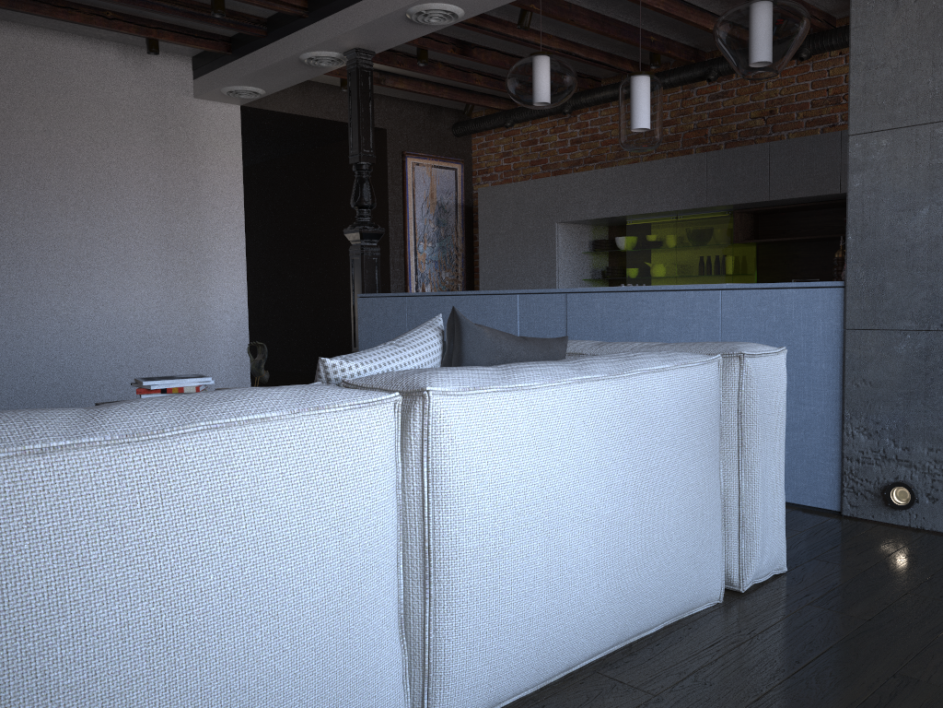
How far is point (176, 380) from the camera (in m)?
3.307
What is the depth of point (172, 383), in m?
3.309
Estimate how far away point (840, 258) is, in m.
3.134
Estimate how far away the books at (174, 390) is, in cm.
329.7
